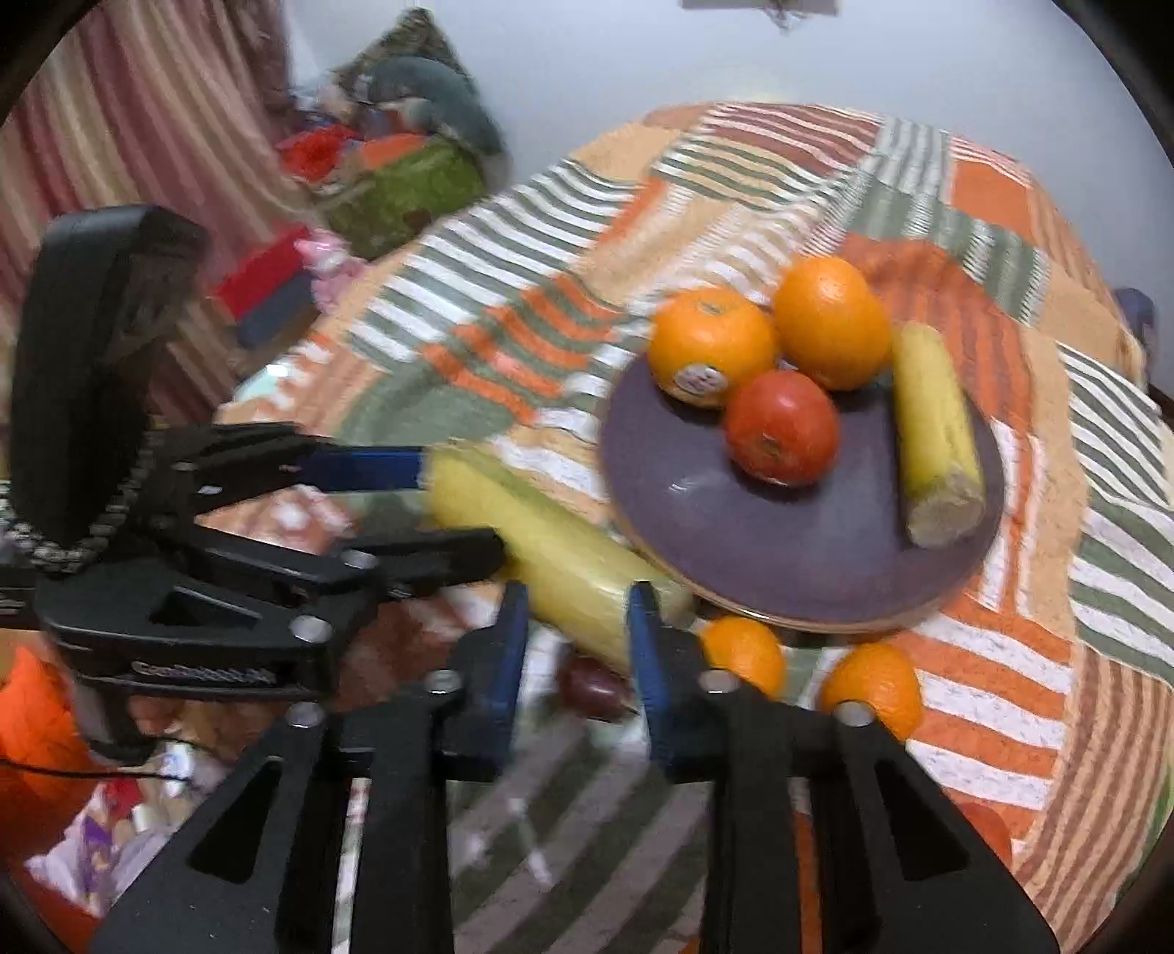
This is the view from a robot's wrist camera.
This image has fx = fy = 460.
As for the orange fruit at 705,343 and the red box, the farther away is the red box.
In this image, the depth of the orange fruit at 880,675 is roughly 9.7 cm.
